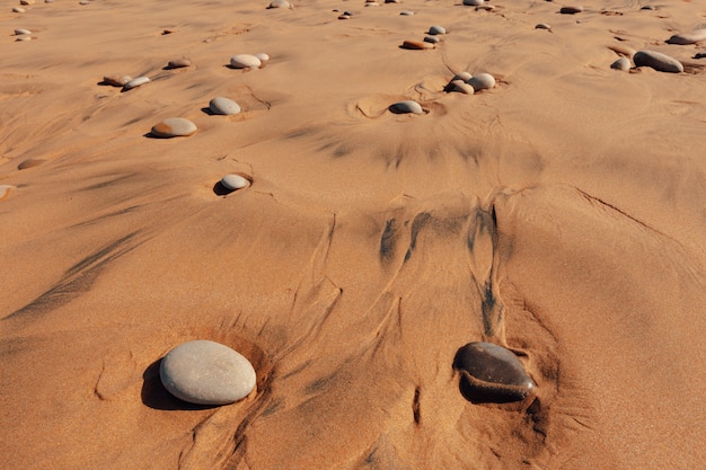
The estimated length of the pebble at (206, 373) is 3.7 inches.
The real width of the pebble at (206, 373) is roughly 2.4 inches.
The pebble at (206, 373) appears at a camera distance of 21.4 inches.
